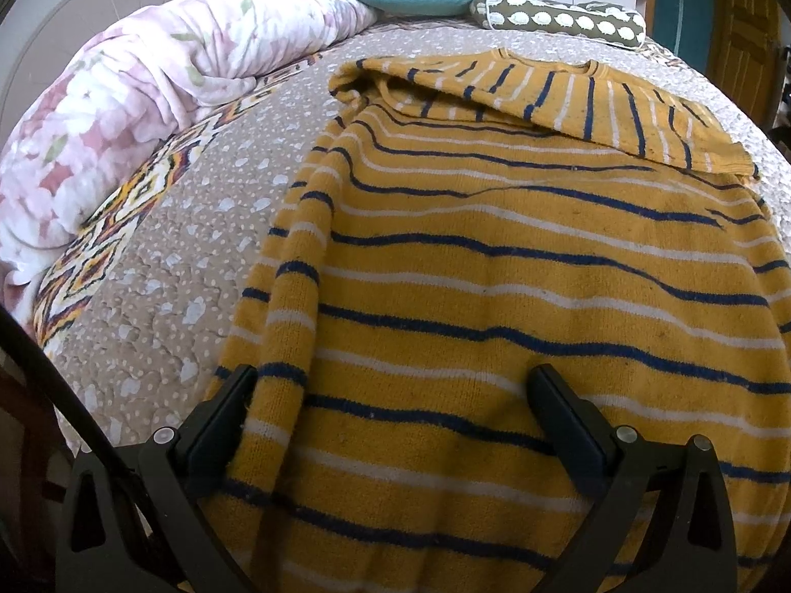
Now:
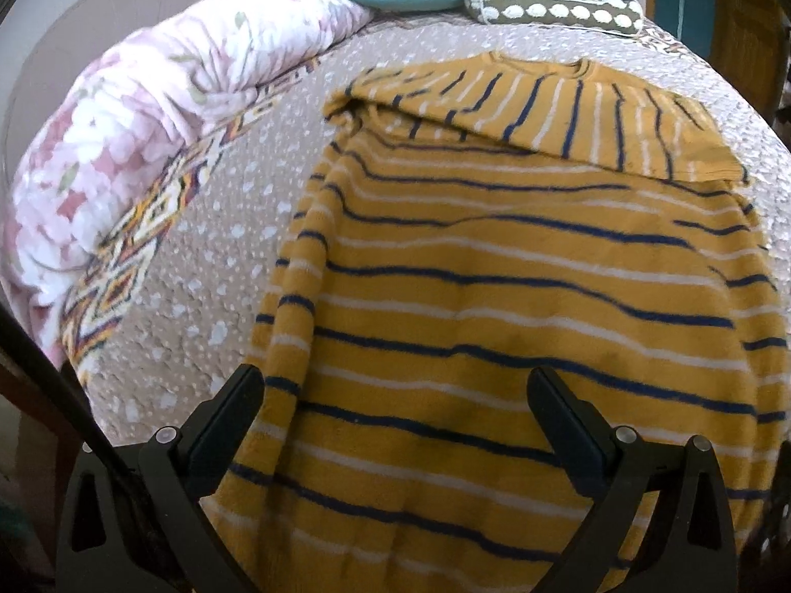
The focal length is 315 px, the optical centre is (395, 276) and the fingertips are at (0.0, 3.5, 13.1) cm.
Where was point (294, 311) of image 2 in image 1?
[296, 281]
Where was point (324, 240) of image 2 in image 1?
[331, 203]
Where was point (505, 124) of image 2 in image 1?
[524, 104]
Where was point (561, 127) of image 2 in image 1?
[579, 113]
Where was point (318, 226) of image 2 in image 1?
[325, 187]
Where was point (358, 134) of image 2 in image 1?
[366, 109]
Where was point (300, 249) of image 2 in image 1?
[303, 212]
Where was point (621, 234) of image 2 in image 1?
[654, 211]
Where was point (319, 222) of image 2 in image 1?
[325, 183]
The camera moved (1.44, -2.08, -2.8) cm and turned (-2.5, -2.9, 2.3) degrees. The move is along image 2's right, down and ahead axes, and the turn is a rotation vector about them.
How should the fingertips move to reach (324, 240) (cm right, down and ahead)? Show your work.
In image 1: (331, 203)
Lens distortion: small
Corrected for the turn = (331, 203) rotated by (2.5, 2.9, -2.3) degrees = (344, 191)
Shift in y = 191 - 240 = -49 px
Pixels from centre = 191 - 276 = -85 px
Depth = (focal length * move down - pixels from centre * move ahead) / shift = (315 * (-2.08) - (-85) * (-2.8)) / (-49) = (-655.2 - 238) / (-49) = -893.2 / (-49) = 18.2 cm
Right of the camera: about -4.2 cm
Down from the camera: about -2.2 cm
Offset = (right, down, depth) - fingertips = (-4.2, -2.2, 18.2) - (0.0, 3.5, 13.1) = (-4.2, -5.7, 5.1) cm
Between the fingers? no
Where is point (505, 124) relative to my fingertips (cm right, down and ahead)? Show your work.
In image 1: (524, 104)
Lens distortion: too large to triangulate
Depth by eye: about 20.7 cm
Right of the camera: about 8.3 cm
Down from the camera: about -11.5 cm
Offset = (right, down, depth) - fingertips = (8.3, -11.5, 20.7) - (0.0, 3.5, 13.1) = (8.3, -15.0, 7.6) cm
Between the fingers? no
